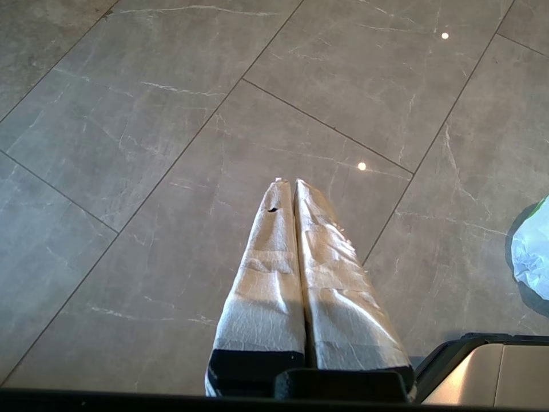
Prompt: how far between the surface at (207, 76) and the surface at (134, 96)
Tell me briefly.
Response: Best guess: 167 mm.

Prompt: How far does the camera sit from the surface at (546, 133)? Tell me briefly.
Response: About 792 mm from the camera.

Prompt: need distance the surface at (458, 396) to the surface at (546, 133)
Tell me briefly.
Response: That's roughly 646 mm.

